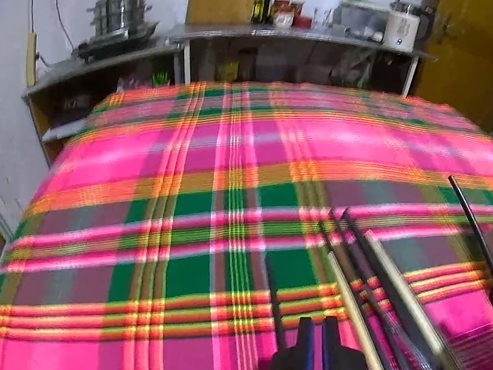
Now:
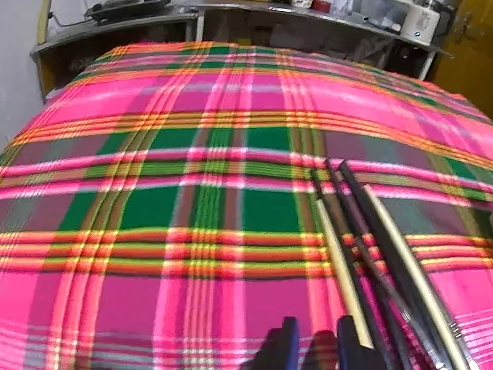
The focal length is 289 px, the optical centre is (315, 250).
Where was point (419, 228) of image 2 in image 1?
[416, 264]
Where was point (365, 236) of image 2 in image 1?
[370, 280]
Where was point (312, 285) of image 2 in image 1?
hidden
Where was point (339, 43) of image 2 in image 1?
[324, 56]
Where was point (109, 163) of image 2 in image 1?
[139, 232]
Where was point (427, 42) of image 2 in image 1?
[409, 48]
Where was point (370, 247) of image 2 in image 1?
[375, 290]
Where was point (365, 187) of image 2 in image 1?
[367, 233]
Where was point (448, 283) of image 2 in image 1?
[442, 311]
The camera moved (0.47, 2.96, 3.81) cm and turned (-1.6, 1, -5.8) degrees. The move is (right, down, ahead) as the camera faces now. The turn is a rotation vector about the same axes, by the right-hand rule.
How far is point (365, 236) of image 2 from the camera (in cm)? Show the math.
Match in image 1: (370, 280)
Lens distortion: small
Corrected for the turn = (370, 280) rotated by (1.6, -1, 5.8) degrees = (362, 277)
Parallax in y = 277 − 236 = 41 px
Pixels from centre = 277 − 250 = 27 px
Depth = (focal length × move down − pixels from centre × move ahead) / parallax = (289 × 2.96 − 27 × 3.81) / 41 = (855.44 − 102.87) / 41 = 752.57 / 41 = 18.4 cm
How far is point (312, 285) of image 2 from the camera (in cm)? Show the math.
Match in image 1: hidden, so can't triangulate
Depth by eye ≈ 15.0 cm
